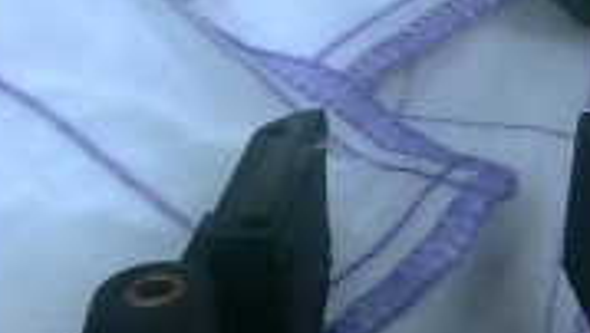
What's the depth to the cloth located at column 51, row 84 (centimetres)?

approximately 11.4cm

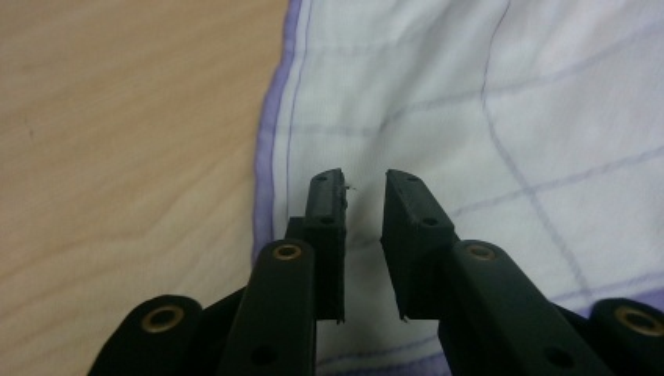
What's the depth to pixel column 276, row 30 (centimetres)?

approximately 16.1cm

